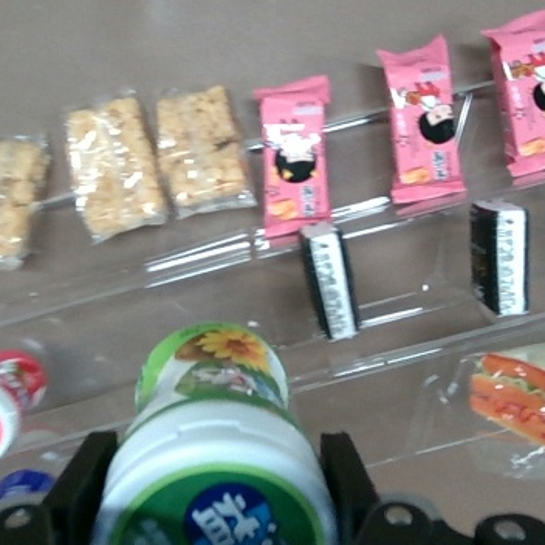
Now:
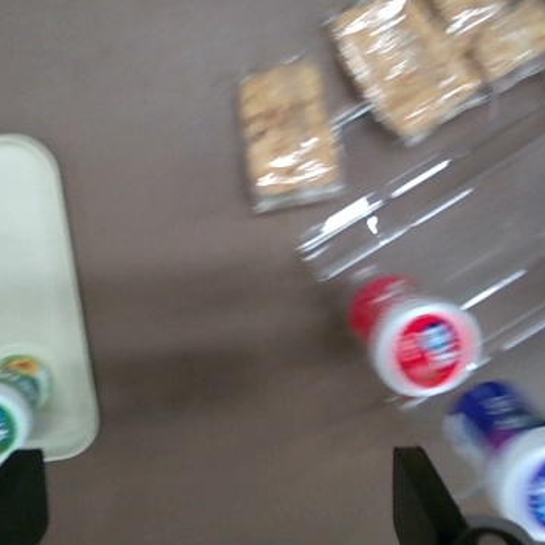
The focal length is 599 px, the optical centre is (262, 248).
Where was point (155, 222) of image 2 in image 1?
out of view
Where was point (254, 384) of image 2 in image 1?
out of view
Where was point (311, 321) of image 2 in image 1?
hidden
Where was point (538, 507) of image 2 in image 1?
out of view
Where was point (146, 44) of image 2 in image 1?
out of view
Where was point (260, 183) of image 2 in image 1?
out of view
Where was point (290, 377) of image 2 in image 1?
out of view
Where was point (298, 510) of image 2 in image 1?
out of view
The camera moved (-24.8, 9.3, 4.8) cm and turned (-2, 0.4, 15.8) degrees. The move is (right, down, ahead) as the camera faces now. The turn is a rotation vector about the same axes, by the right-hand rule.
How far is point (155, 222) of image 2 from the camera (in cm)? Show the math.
Match in image 1: out of view, so can't triangulate
Depth by eye ~ 47.9 cm
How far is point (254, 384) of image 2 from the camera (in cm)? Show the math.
Match in image 1: out of view, so can't triangulate
Depth by eye ~ 50.9 cm
